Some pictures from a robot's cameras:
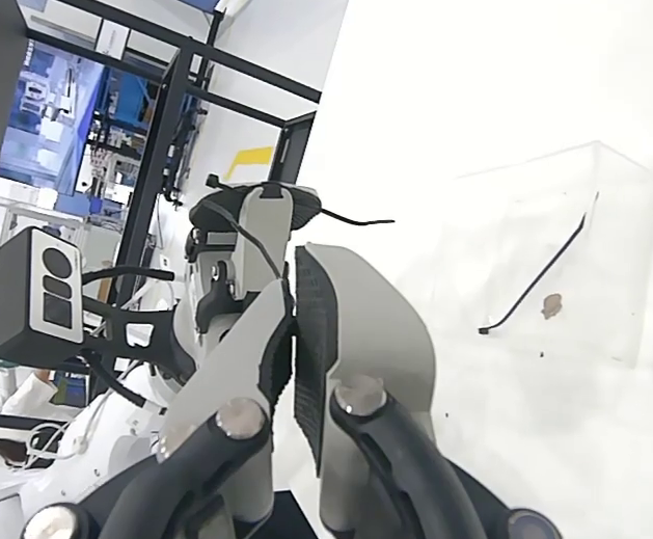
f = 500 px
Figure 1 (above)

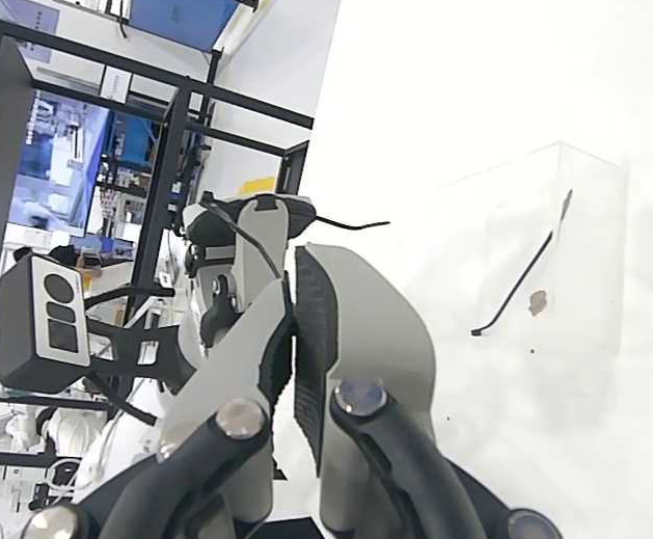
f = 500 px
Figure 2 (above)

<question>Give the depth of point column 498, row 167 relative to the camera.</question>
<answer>32.3 cm</answer>
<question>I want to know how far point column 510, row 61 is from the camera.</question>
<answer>32.8 cm</answer>
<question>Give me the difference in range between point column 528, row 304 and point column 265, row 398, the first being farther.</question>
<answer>19.5 cm</answer>
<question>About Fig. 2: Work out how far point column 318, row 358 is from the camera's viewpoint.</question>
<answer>10.1 cm</answer>
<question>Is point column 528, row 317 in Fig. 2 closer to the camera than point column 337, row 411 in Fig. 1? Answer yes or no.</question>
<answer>no</answer>
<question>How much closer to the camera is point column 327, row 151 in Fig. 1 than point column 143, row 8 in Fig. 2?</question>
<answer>266.2 cm</answer>
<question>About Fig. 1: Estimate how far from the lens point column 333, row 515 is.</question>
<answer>9.1 cm</answer>
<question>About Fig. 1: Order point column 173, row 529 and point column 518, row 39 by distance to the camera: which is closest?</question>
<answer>point column 173, row 529</answer>
